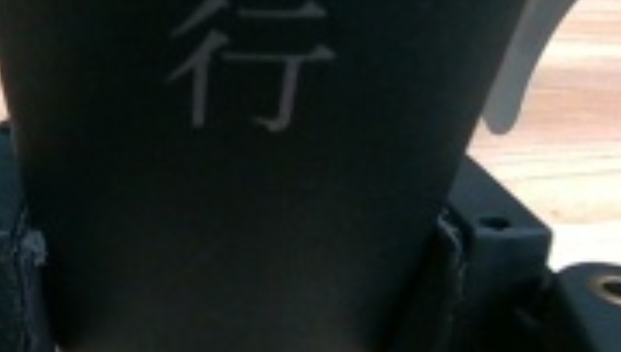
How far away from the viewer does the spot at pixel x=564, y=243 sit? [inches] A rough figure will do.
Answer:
Around 8 inches.
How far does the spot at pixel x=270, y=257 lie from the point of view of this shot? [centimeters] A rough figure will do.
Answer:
Around 7 centimeters.
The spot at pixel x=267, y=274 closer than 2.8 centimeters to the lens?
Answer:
No.
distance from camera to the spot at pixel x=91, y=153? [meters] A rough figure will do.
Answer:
Around 0.06 meters.
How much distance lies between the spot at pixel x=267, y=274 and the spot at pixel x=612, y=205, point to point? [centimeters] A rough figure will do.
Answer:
Around 16 centimeters.
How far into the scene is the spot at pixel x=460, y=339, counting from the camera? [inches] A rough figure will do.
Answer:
Around 3 inches.
